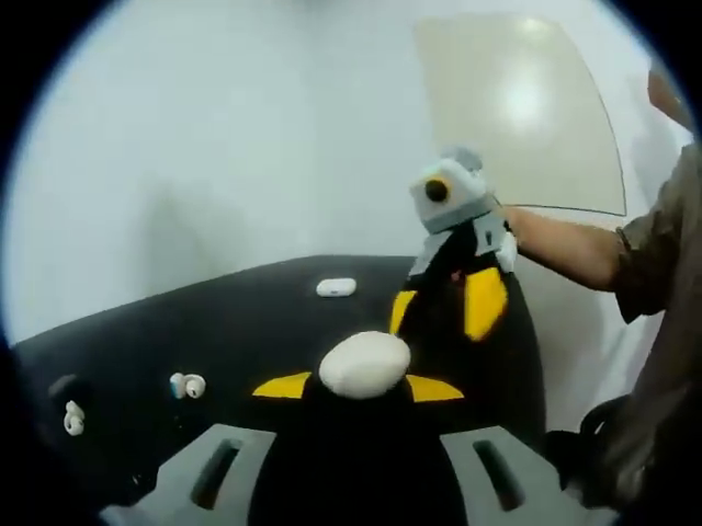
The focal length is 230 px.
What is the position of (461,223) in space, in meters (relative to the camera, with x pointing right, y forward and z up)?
(0.099, 0.208, 0.046)

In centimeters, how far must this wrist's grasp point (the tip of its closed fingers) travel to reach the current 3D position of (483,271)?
10.5

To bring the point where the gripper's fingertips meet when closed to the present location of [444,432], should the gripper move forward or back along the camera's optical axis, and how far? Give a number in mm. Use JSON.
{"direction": "back", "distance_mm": 66}

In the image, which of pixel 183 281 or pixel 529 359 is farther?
pixel 183 281

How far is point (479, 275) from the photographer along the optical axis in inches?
5.70

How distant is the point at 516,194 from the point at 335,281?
51.8 centimetres

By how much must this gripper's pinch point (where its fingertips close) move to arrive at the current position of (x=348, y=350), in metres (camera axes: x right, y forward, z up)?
(-0.004, 0.004, 0.005)

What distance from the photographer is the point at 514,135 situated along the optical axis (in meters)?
0.441

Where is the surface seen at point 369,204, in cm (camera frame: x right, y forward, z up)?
(3.0, 71.6, 20.8)

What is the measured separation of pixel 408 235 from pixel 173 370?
64.9cm

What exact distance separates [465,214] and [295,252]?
2.272 ft

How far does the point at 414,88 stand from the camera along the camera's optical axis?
0.534 meters

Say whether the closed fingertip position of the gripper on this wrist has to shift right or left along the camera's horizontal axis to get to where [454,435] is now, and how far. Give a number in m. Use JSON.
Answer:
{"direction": "right", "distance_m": 0.032}

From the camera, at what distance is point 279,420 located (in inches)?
2.57

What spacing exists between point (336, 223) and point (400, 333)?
2.186 ft

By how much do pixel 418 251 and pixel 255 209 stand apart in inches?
20.36

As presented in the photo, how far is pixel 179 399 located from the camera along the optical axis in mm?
108

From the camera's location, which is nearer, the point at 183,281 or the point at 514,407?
the point at 514,407

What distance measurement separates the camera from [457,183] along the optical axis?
18.4 centimetres

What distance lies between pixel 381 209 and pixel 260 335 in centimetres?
57.0

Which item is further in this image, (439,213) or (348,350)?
(439,213)

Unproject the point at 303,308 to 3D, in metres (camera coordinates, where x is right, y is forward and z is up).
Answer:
(-0.075, 0.300, -0.051)

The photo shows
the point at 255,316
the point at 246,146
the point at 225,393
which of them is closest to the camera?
the point at 225,393

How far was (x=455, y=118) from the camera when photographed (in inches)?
20.12

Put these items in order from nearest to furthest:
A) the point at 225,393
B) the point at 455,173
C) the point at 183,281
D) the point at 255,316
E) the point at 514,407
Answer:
the point at 514,407 → the point at 225,393 → the point at 455,173 → the point at 255,316 → the point at 183,281

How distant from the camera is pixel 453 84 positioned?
0.475 m

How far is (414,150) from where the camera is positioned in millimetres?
599
